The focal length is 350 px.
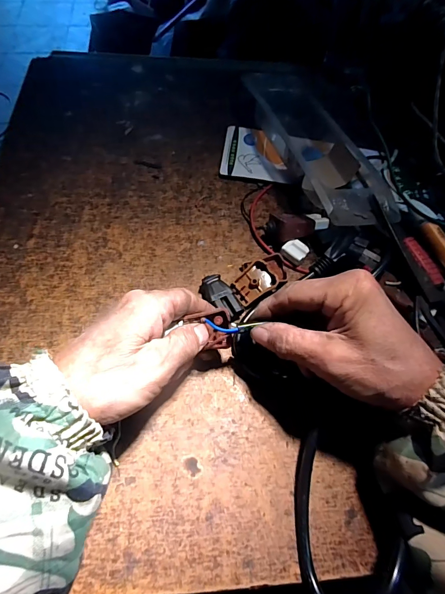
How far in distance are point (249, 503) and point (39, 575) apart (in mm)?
135

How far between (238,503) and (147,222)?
0.268m

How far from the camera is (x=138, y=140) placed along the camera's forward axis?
0.428 m

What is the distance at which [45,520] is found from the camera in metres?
0.182

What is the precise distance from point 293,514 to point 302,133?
41.4cm

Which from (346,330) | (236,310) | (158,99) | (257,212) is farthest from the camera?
(158,99)

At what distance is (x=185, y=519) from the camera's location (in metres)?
0.248

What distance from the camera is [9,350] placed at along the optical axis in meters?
0.291

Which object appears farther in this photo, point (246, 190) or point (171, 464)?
point (246, 190)

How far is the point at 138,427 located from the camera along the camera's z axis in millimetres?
272

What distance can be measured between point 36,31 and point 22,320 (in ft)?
8.550

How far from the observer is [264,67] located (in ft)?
1.783

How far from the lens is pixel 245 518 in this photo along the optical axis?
0.822 feet

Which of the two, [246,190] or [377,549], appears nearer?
[377,549]

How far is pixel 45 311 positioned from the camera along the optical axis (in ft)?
1.019

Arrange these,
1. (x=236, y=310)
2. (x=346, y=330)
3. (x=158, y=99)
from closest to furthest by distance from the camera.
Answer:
(x=346, y=330)
(x=236, y=310)
(x=158, y=99)

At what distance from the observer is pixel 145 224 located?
36.7cm

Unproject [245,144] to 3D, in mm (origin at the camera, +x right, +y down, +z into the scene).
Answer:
(29, -188, 436)

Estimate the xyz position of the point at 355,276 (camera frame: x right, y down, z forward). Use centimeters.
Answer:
(8.6, -1.3, 22.9)

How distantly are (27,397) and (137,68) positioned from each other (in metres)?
0.488

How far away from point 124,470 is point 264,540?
0.359 feet

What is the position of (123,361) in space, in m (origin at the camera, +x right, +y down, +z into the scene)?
(-0.058, 0.038, 0.209)

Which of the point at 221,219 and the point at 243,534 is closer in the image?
the point at 243,534
